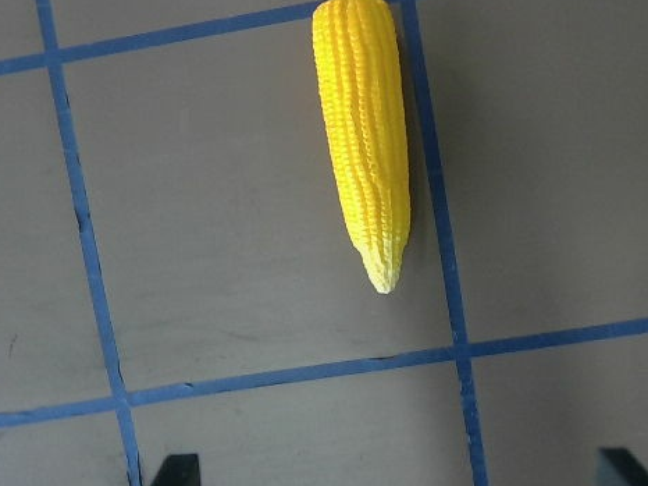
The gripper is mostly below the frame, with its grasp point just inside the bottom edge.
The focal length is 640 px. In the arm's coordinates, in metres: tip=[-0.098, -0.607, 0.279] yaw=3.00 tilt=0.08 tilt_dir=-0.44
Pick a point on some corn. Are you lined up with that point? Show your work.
Corn: pixel (355, 36)
Where the gripper would land: (390, 292)
Gap right in the image ≈ -0.020 m
Gap up in the image ≈ 0.155 m
Image right, in the arm's axes = (cos(yaw), sin(yaw)) = (cos(3.00), sin(3.00)) = (-0.990, 0.141)
Image up, in the arm's axes = (-sin(yaw), cos(yaw)) = (-0.141, -0.990)
Move = gap right × image right + gap up × image up = -0.020 × (-0.990, 0.141) + 0.155 × (-0.141, -0.990) = (-0.002, -0.156) m
Goal = tip + move = (-0.098, -0.607) + (-0.002, -0.156) = (-0.100, -0.763) m
Distance to move = √((-0.002)² + (-0.156)²) = 0.156 m
Lined up (within 0.02 m)? 0.156 ≥ 0.02, so no
